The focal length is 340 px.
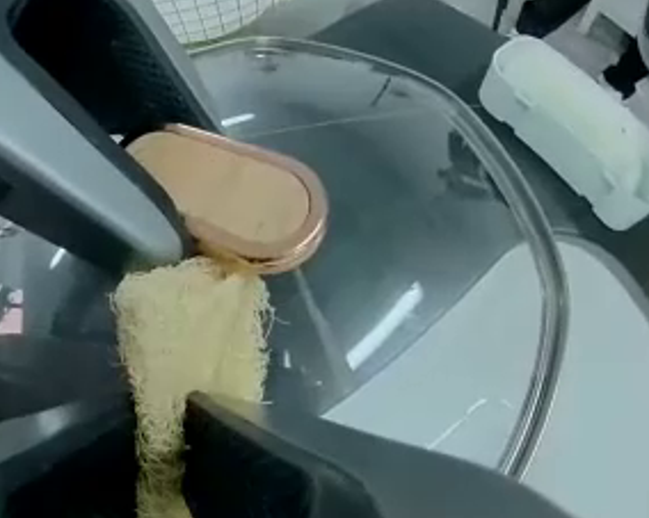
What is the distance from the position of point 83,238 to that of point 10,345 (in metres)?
0.134

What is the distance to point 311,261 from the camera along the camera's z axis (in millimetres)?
170

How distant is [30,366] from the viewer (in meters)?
0.130

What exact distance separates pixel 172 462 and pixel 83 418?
36mm

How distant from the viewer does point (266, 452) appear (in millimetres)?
77

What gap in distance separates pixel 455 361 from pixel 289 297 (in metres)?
0.079

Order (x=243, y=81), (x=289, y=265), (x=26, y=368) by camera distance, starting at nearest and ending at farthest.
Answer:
1. (x=289, y=265)
2. (x=26, y=368)
3. (x=243, y=81)

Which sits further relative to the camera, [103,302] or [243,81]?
[243,81]

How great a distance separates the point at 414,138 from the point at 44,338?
0.761ft

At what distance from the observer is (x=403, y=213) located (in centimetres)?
18.5

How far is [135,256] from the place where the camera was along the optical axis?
0.271ft

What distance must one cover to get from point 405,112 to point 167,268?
0.560 feet

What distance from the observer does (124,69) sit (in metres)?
0.098

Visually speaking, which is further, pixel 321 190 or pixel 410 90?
pixel 410 90

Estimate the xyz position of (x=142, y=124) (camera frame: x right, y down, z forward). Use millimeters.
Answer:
(-65, -51, 111)

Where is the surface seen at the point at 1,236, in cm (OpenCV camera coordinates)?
(-18.9, -1.1, 14.4)

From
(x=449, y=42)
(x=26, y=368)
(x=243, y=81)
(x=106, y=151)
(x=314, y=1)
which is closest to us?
(x=106, y=151)

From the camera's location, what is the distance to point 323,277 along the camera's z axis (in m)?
0.168

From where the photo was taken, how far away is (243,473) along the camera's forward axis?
80 mm

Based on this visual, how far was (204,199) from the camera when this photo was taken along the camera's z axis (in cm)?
9.5

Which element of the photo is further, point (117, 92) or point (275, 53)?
point (275, 53)

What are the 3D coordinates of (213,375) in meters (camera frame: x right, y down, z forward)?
(-0.034, 0.039, 0.109)

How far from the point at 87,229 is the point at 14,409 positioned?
0.142 m
